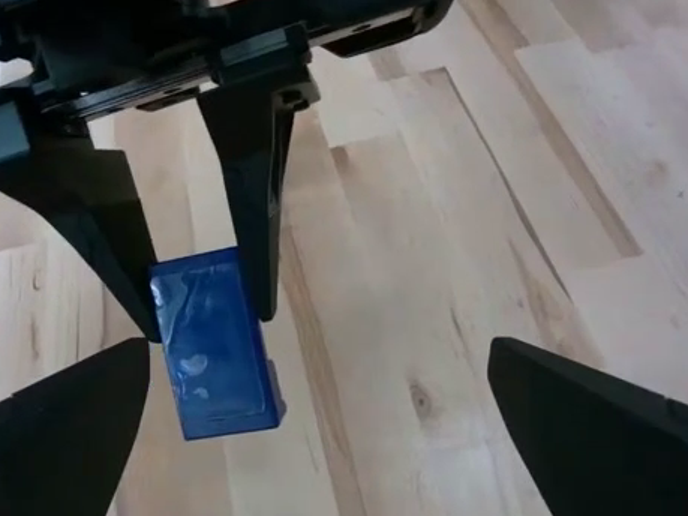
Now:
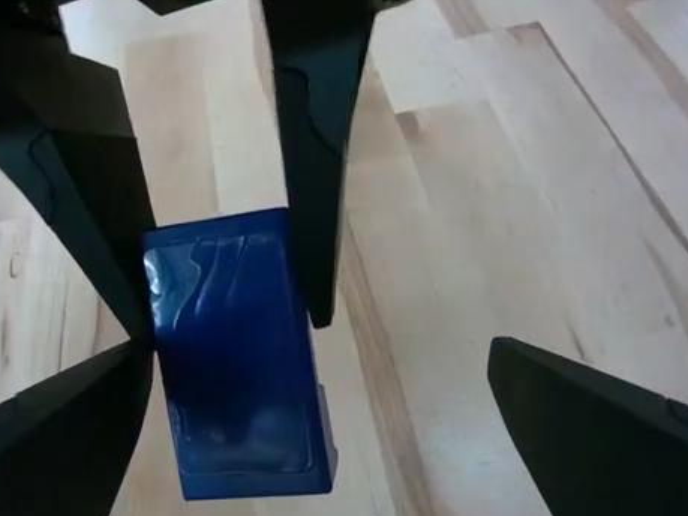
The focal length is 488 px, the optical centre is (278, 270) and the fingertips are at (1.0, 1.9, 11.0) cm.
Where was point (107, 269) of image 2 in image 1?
[127, 291]
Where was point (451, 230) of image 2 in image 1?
[369, 240]
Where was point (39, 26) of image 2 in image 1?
[76, 136]
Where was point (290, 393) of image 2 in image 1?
[249, 366]
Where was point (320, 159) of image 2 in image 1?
[254, 220]
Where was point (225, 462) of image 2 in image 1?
[210, 411]
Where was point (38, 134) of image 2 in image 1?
[83, 211]
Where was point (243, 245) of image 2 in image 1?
[214, 271]
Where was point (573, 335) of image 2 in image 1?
[453, 317]
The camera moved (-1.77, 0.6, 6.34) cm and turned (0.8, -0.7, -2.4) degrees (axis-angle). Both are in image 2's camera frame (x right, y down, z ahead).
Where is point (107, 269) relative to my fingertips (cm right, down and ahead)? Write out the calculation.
Match in image 1: (127, 291)
Lens distortion: small, but the shift is too small to rely on once the turn is undone
Depth ≈ 10.3 cm
Right of the camera = (x − centre x) × depth / focal length = (107 − 278) × 10.3 / 488 = -3.6 cm
Down from the camera = (y − centre y) × depth / focal length = (269 − 270) × 10.3 / 488 = 0.0 cm
Offset = (right, down, depth) − fingertips = (-3.6, 0.0, 10.3) − (1.0, 1.9, 11.0) = (-4.6, -1.9, -0.7) cm
If I closed now, would that point be between the fingertips? no
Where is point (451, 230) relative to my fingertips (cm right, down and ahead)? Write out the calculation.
Match in image 1: (369, 240)
Lens distortion: small
With the camera's turn undone = (369, 240) rotated by (-0.8, 0.7, 2.4) degrees = (376, 251)
Parallax in x = 376 − 451 = -75 px
Pixels from centre = 376 − 278 = 98 px
Depth = (focal length × move right − pixels from centre × move ahead) / parallax = (488 × (-1.77) − 98 × 6.34) / (-75) = (-863.76 − 621.32) / (-75) = -1485.08 / (-75) = 19.8 cm
Right of the camera = (x − centre x) × depth / focal length = (451 − 278) × 19.8 / 488 = 7.0 cm
Down from the camera = (y − centre y) × depth / focal length = (230 − 270) × 19.8 / 488 = -1.6 cm
Offset = (right, down, depth) − fingertips = (7.0, -1.6, 19.8) − (1.0, 1.9, 11.0) = (6.0, -3.5, 8.8) cm
If I closed now, would that point be between the fingertips? no
